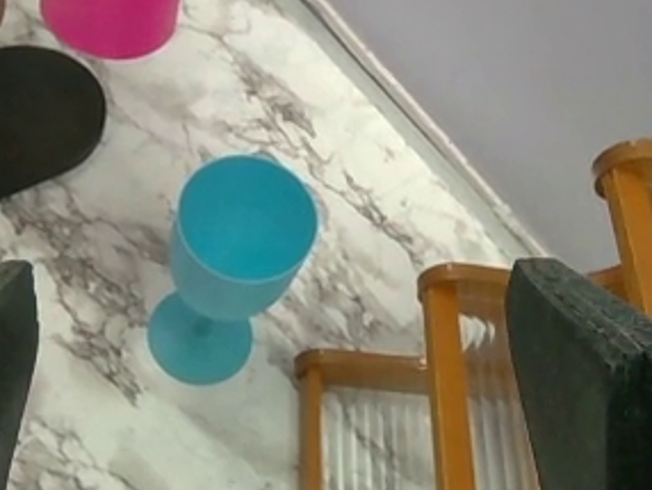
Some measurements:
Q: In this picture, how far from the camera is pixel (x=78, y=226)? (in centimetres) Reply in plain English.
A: Measured from the camera, pixel (x=78, y=226) is 66.3 centimetres away.
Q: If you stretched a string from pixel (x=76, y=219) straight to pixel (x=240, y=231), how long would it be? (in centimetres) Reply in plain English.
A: distance from pixel (x=76, y=219) to pixel (x=240, y=231) is roughly 16.3 centimetres
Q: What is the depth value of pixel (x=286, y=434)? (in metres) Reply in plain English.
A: The camera sees pixel (x=286, y=434) at a depth of 0.629 metres.
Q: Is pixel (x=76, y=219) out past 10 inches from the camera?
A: Yep
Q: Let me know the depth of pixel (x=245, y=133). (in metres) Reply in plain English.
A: Pixel (x=245, y=133) has a depth from the camera of 0.747 metres.
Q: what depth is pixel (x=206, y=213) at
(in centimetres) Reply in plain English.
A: Pixel (x=206, y=213) lies at roughly 54.4 centimetres from the camera.
